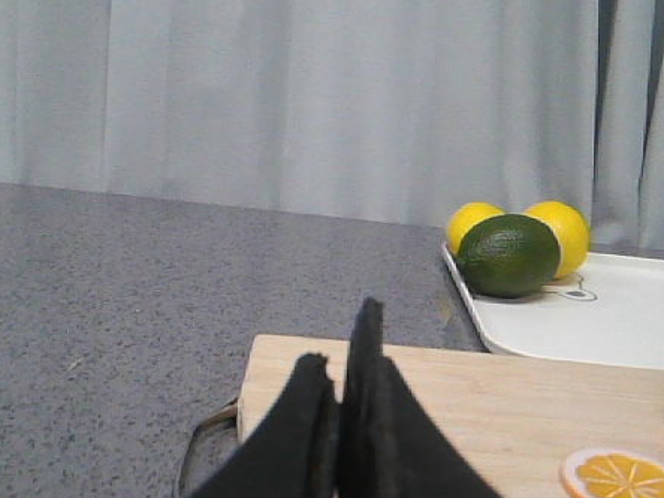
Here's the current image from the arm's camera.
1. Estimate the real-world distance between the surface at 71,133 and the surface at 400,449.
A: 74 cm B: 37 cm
A
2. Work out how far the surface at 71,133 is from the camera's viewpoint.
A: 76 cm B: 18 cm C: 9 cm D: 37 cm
A
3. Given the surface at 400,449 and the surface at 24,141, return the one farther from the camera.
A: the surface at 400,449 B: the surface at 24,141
B
